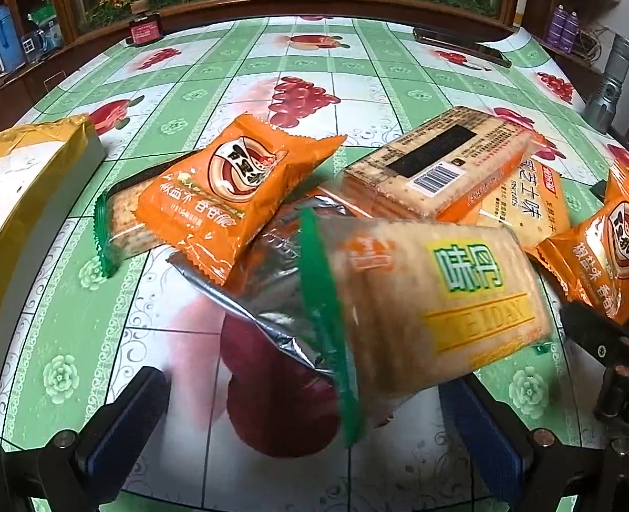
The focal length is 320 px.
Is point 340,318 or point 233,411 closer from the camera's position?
point 340,318

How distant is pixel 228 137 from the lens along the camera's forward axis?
14.4cm

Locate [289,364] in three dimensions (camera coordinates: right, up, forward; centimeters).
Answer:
(-0.9, -4.0, 11.4)

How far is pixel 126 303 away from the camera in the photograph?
0.416ft

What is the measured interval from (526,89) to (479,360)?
1.425 ft

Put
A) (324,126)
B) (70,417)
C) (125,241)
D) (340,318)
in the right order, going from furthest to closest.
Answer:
(324,126)
(125,241)
(70,417)
(340,318)

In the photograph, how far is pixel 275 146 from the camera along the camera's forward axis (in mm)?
147

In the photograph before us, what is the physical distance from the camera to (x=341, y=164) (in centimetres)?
18.5

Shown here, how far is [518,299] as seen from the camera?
0.317ft

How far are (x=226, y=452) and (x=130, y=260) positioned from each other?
102mm

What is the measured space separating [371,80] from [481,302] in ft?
0.844

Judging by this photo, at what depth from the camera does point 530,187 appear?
156 mm

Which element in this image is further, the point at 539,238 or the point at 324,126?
the point at 324,126

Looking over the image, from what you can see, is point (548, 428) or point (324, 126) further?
point (324, 126)

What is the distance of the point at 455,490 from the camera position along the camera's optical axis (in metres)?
0.083

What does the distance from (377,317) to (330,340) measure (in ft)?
0.043

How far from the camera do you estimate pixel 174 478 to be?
0.277 ft

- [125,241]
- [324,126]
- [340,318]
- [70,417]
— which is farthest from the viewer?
[324,126]

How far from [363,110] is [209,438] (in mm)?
233

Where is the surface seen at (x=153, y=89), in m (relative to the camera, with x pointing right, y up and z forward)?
(-0.163, 0.174, 0.272)

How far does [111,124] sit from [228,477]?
11.18 inches

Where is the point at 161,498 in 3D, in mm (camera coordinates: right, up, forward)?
(-53, -83, 79)

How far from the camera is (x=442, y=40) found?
0.397 m
